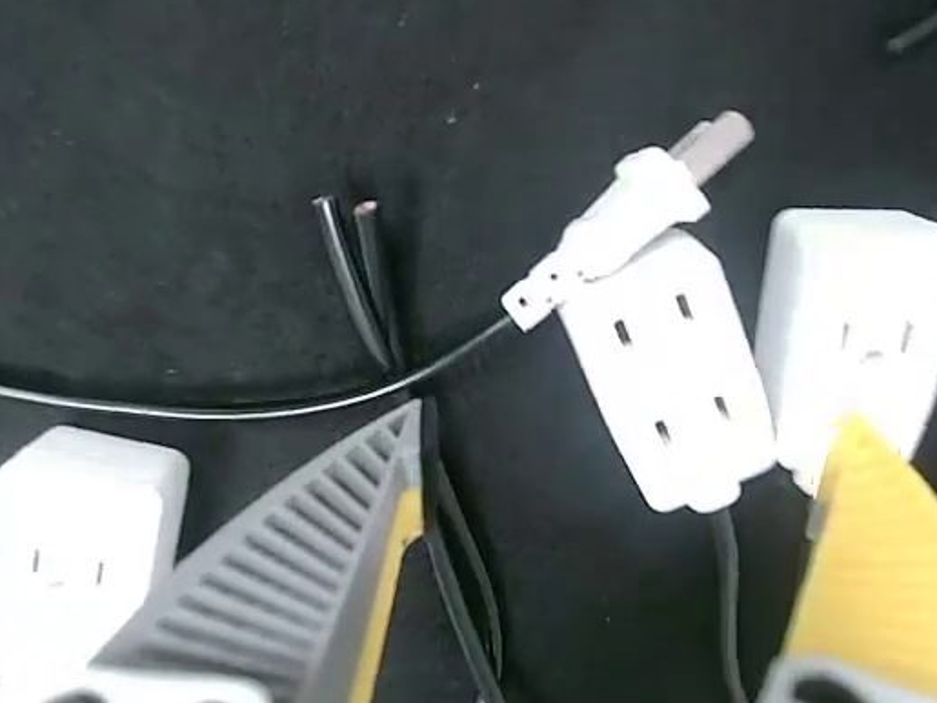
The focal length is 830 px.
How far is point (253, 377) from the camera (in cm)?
16.5
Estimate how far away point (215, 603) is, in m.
0.086
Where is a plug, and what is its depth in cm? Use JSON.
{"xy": [863, 283], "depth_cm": 14.8}
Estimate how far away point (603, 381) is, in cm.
15.1
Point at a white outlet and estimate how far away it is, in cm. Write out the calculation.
Location: (657, 332)
Edge pixels: (599, 409), (748, 347)
Size in pixels = √((748 − 599)² + (409 − 347)²) = 161 px
Real size ≈ 2.9 cm
Distance = focal length × real size ÷ size in pixels = 830 × 2.9 ÷ 161 = 15.0 cm
